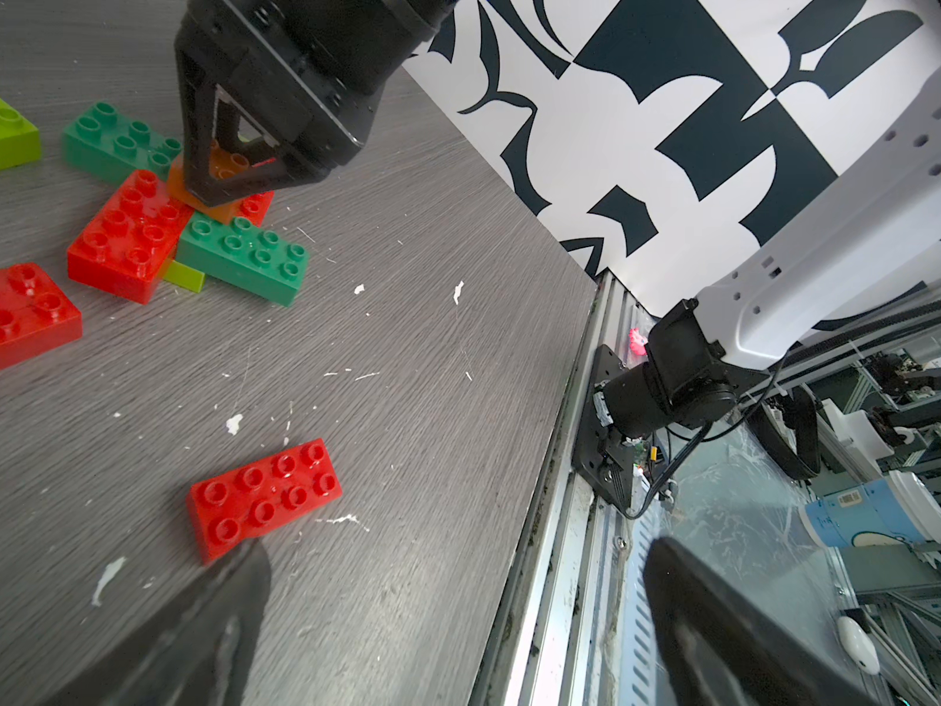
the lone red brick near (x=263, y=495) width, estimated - 3.1 centimetres
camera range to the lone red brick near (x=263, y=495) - 18.9 centimetres
